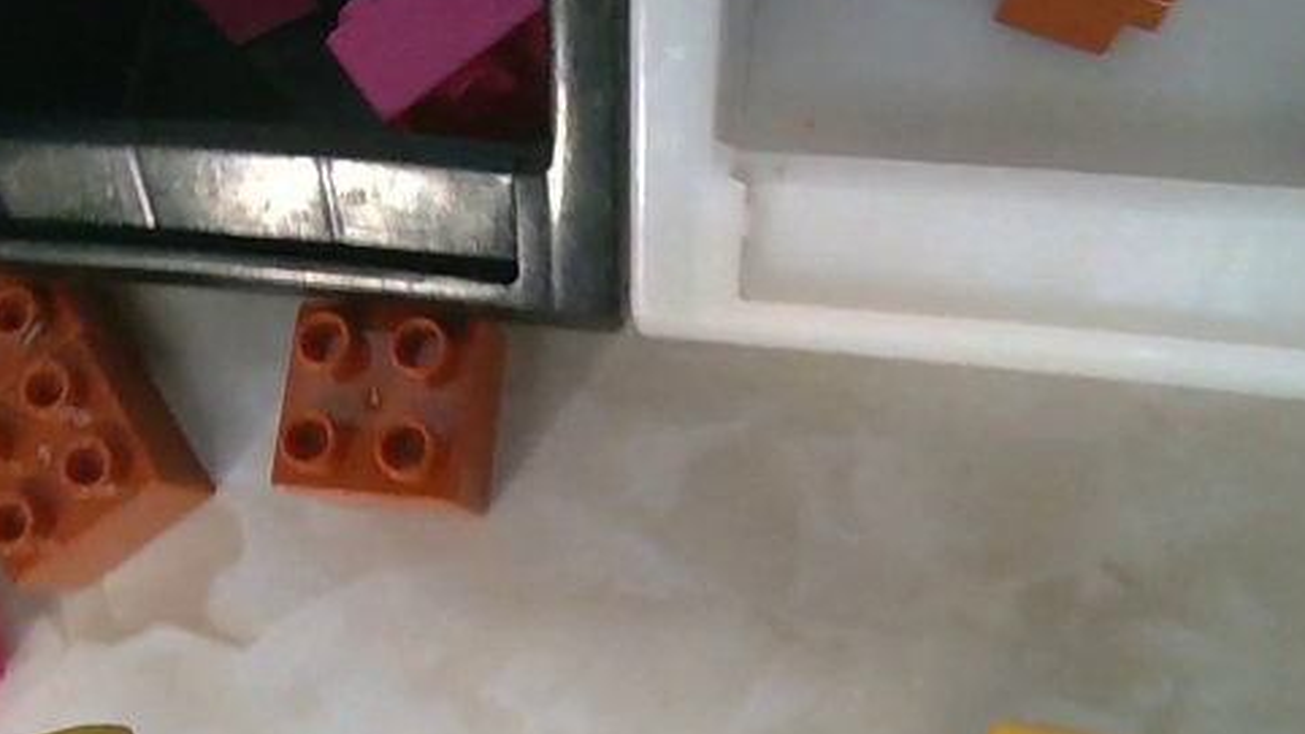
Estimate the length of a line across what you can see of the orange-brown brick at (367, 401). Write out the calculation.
Actual size ≈ 3.5 cm
Endpoints: (285, 392), (498, 416)
Size in pixels = sqrt((498 - 285)^2 + (416 - 392)^2) = 214 px
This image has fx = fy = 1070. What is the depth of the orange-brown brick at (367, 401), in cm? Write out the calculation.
Distance = focal length * actual size / size in pixels = 1070 * 3.5 / 214 = 17.5 cm
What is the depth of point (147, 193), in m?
0.165
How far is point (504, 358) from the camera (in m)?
0.187
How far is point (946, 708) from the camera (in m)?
0.163
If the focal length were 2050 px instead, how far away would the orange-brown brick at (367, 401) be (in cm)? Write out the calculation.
Distance = focal length * actual size / size in pixels = 2050 * 3.5 / 214 = 33.5 cm
